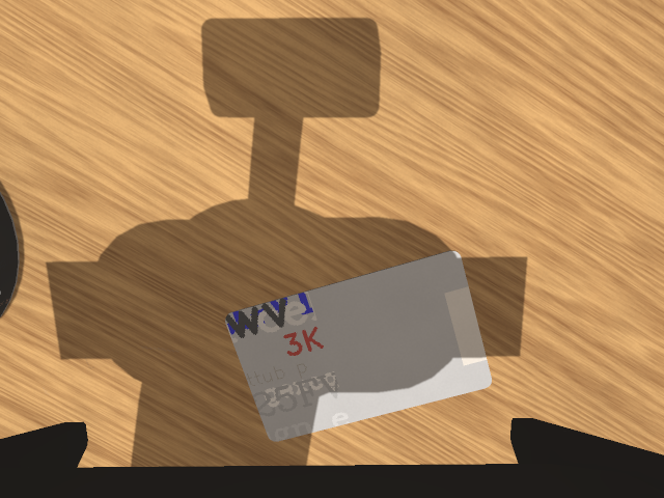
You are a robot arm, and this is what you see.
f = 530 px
Question: The card seen at (361,347) — depth?
Answer: 19.2 cm

Question: The point at (495,169) — depth?
Answer: 17.6 cm

Question: The point at (72,223) — depth?
Answer: 18.4 cm

Question: The point at (147,182) — depth?
Answer: 18.0 cm

Question: The point at (386,220) — depth?
Answer: 18.1 cm

Question: The point at (19,406) — depth?
Answer: 20.2 cm

Question: In this picture, how far from the camera is the point at (348,116)?
Answer: 17.3 cm

Question: From this vantage point, how far off is the point at (532,414)?
Answer: 19.8 cm

